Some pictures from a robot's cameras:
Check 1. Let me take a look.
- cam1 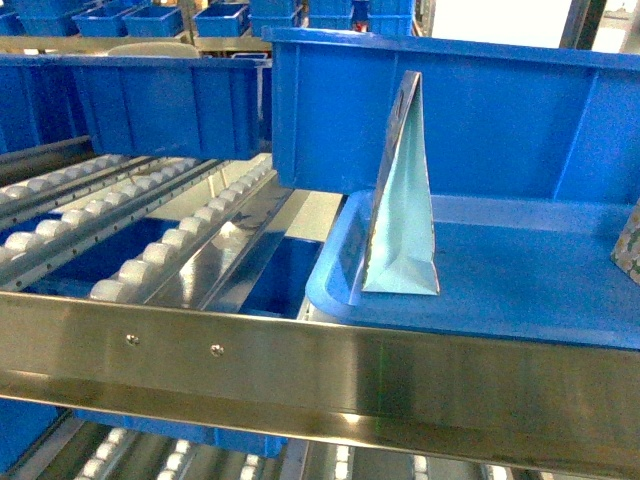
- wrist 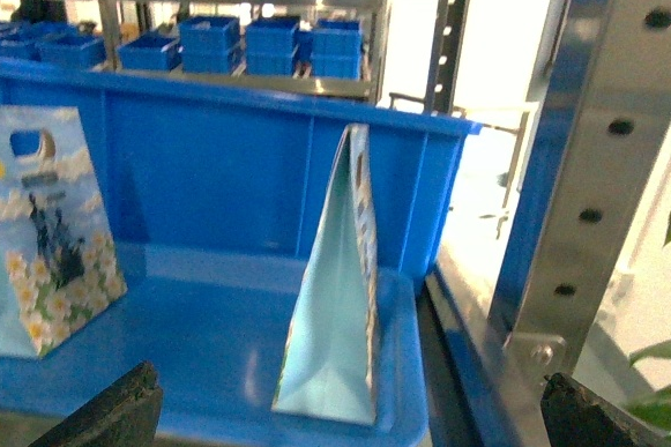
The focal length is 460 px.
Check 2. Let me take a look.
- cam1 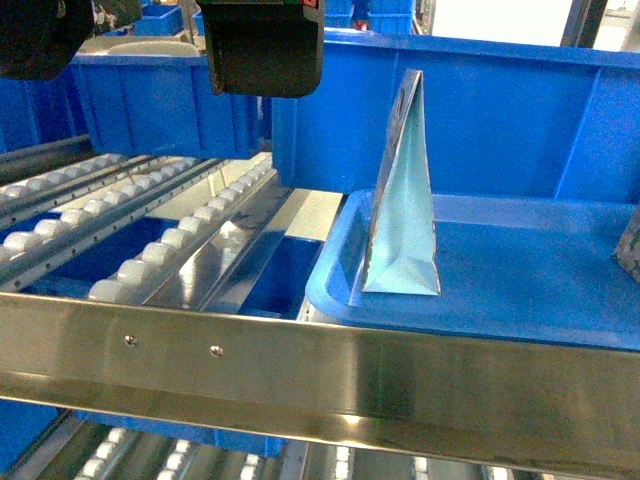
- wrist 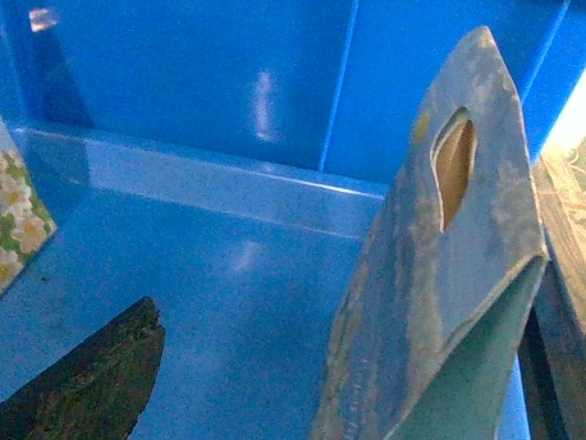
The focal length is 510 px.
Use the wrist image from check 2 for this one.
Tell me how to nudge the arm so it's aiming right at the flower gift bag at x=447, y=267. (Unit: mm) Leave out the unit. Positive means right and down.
(16, -3)
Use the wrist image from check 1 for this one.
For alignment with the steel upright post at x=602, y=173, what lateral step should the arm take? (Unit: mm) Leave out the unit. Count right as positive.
149
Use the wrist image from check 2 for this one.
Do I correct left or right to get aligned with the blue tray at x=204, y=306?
left
